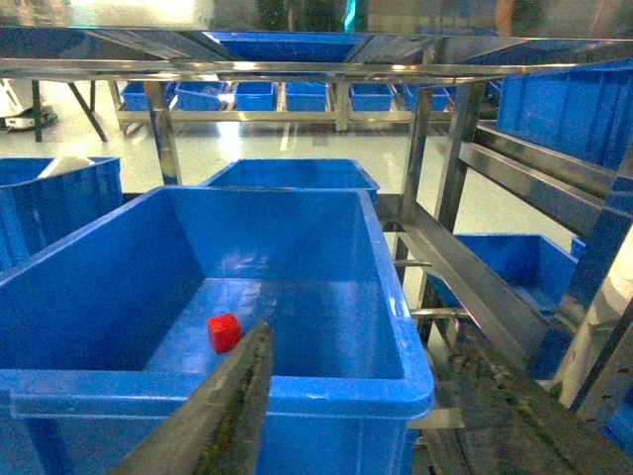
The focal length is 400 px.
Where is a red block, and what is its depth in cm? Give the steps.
Position in the image: (225, 333)
Endpoints: (209, 337), (241, 329)
Apparent size = √((241 - 209)² + (337 - 329)²) = 33 px
Real size ≈ 4.3 cm
Distance = focal length · real size / apparent size = 400 · 4.3 / 33 = 52.1 cm
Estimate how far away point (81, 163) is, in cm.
94.5
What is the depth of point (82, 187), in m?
0.888
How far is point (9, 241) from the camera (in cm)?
71.8
